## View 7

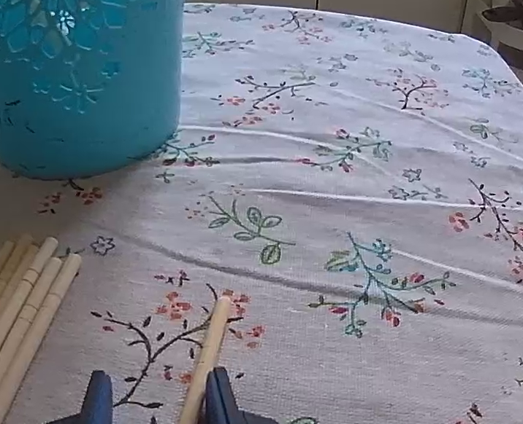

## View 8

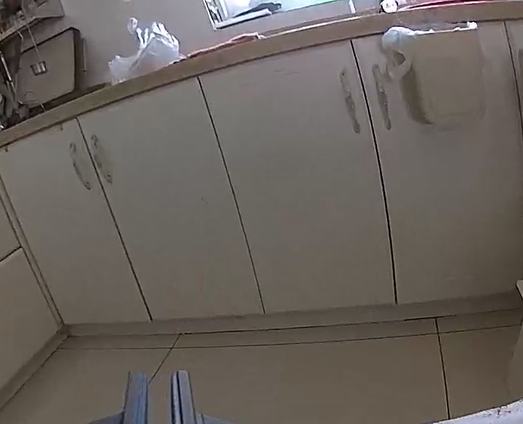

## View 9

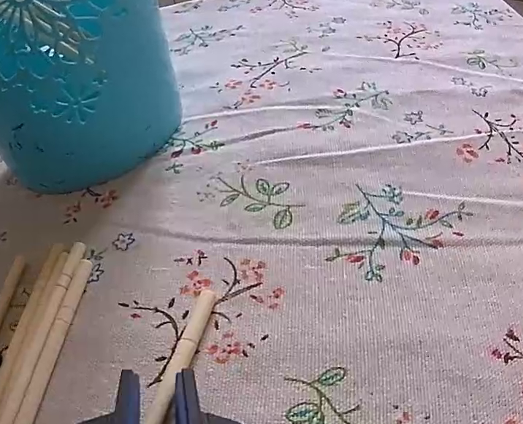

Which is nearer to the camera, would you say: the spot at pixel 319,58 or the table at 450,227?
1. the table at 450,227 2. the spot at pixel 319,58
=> 1
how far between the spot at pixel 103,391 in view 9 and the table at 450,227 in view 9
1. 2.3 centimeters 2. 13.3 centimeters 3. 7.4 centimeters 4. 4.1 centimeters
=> 2
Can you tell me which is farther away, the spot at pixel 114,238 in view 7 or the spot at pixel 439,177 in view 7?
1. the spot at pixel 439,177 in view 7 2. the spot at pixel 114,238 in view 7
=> 1
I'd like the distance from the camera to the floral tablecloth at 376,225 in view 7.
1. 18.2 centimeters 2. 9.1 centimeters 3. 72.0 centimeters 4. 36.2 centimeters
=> 1
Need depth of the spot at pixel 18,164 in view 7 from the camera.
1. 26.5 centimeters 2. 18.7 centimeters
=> 2
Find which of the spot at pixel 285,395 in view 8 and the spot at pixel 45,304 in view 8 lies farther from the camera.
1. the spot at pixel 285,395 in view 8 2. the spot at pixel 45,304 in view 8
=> 2
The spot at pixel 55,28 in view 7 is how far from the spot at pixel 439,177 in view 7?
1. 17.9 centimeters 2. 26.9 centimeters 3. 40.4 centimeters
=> 1
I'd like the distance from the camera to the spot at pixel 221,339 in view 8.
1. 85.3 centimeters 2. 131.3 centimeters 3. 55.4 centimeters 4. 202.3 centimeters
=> 2
